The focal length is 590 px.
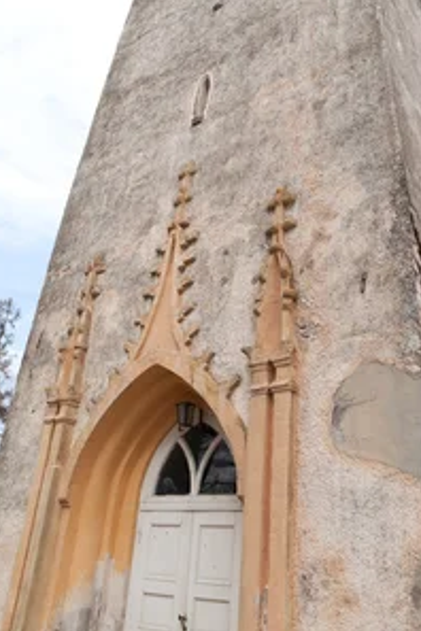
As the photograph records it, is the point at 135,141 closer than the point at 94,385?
No

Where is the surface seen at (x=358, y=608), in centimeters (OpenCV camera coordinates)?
(90, 174, 359)

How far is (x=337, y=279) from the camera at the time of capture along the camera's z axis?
440cm

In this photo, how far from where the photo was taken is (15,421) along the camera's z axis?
6.88 meters

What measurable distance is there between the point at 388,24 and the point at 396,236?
2.81 metres

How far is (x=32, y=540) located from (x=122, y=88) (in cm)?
593

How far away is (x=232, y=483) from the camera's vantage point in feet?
18.0

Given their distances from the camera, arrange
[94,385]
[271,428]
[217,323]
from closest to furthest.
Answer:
[271,428], [217,323], [94,385]

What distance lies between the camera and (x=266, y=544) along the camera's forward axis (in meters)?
4.08

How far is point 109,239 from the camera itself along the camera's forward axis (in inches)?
278

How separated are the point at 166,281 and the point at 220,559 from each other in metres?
2.55

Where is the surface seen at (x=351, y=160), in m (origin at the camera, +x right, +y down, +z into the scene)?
(1.19, -1.31, 4.76)

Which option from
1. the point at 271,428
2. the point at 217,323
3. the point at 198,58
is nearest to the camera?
the point at 271,428

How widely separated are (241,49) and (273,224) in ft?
9.53

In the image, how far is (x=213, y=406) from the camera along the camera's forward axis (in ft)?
15.9

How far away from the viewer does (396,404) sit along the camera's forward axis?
378cm

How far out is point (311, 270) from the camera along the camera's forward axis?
460 centimetres

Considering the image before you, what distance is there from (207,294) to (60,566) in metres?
2.80

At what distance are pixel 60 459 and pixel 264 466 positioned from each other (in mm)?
2556

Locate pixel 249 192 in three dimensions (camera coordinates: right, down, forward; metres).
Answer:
(0.38, -1.19, 5.56)

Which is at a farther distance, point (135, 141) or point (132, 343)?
point (135, 141)

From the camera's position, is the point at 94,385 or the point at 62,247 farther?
the point at 62,247

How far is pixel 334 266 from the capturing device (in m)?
4.45
